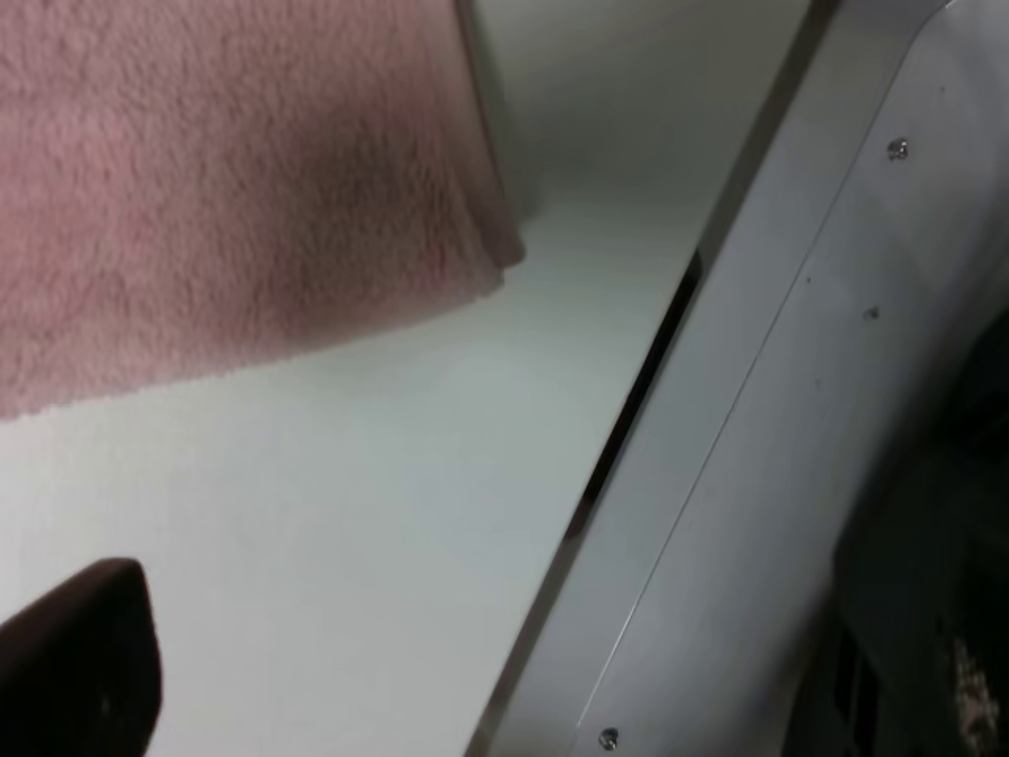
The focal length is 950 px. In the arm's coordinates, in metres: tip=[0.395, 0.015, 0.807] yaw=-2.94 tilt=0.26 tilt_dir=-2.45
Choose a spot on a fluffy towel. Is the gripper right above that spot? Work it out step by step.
Fluffy towel: at (243, 182)
Going straight down, the gripper lands at: (432, 409)
Offset right in the picture ≈ -0.036 m
Offset up in the picture ≈ 0.049 m
Picture right, in the arm's axes = (cos(yaw), sin(yaw)) = (cos(-2.94), sin(-2.94)) = (-0.980, -0.200)
Picture up, in the arm's axes = (-sin(yaw), cos(yaw)) = (0.200, -0.980)
Move = offset right * picture right + offset up * picture up = -0.036 * (-0.980, -0.200) + 0.049 * (0.200, -0.980) = (0.045, -0.041) m
Goal = tip + move = (0.395, 0.015) + (0.045, -0.041) = (0.440, -0.026) m
Distance to move = sqrt(0.045^2 + (-0.041)^2) = 0.061 m
Lined up (within 0.02 m)? 0.061 >= 0.02, so no
